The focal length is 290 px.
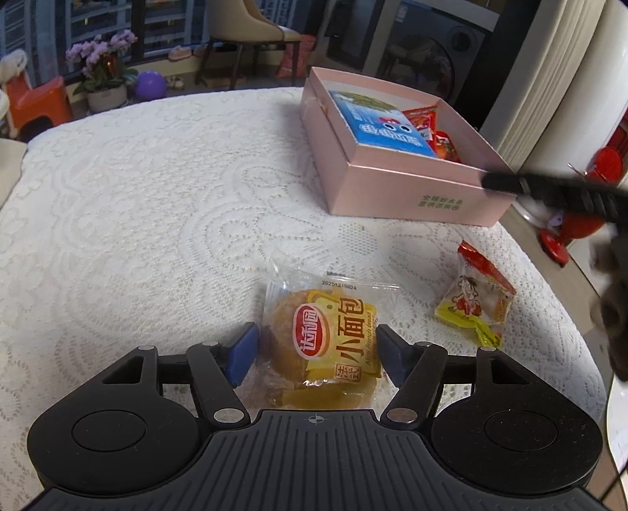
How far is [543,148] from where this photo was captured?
1.180m

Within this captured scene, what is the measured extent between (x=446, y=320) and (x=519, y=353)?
8.3cm

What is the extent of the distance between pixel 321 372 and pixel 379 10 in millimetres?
2135

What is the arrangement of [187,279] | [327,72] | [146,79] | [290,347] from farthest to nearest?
[146,79] > [327,72] > [187,279] > [290,347]

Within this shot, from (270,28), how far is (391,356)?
5.566 ft

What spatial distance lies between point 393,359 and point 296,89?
1.397 ft

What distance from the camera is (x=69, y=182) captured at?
0.651 feet

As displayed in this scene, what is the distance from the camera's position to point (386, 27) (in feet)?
4.605

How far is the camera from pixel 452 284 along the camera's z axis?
0.212 meters

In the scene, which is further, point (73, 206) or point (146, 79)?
point (146, 79)

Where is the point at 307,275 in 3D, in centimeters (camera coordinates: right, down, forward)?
(-0.6, 1.0, 19.5)

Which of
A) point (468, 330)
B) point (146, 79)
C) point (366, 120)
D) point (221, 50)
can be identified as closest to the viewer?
point (468, 330)

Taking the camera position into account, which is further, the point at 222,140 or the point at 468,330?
the point at 222,140

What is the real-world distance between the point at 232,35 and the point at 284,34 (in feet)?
0.981

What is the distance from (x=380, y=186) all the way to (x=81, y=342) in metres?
0.236

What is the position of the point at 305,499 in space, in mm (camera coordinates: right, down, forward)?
(-2, 40, 38)

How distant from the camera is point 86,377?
11.7 cm

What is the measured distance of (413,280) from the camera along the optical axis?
21.9 cm

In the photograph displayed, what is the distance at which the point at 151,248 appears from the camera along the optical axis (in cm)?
18.2

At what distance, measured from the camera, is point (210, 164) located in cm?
25.0

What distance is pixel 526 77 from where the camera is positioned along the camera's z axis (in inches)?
22.91

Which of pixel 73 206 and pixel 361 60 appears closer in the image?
pixel 73 206

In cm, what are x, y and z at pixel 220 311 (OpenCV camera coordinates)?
(-5.7, 3.0, 16.8)
